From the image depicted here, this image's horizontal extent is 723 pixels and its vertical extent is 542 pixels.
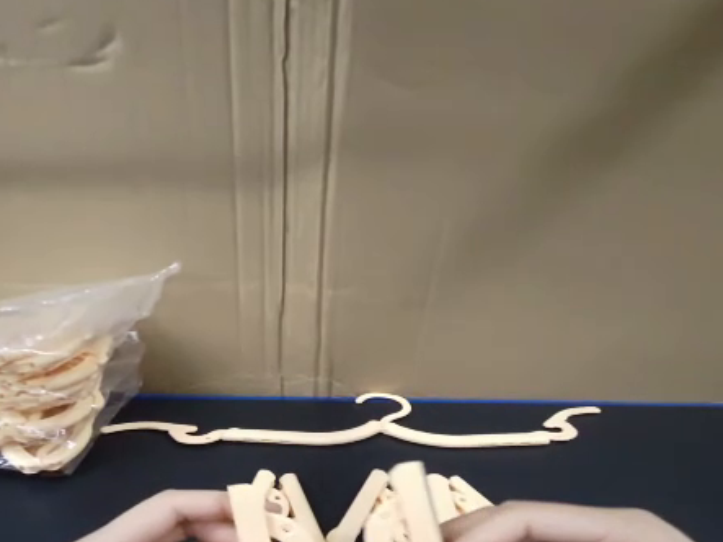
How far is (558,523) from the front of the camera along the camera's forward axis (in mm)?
178

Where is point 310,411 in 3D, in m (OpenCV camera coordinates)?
(-0.047, 0.171, 0.460)

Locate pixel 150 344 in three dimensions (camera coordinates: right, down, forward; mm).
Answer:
(-193, 85, 449)

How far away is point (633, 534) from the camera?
0.175 metres

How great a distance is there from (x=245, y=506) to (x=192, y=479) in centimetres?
19.7

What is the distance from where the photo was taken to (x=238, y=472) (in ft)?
1.140

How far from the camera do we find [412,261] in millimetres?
431

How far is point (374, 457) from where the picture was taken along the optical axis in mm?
388

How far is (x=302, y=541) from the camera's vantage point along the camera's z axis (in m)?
0.174

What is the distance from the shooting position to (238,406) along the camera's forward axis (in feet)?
1.519

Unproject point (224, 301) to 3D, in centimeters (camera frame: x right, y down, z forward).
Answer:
(-11.8, 3.2, 44.2)

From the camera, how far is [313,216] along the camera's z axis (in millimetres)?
422

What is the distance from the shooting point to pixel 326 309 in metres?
0.441
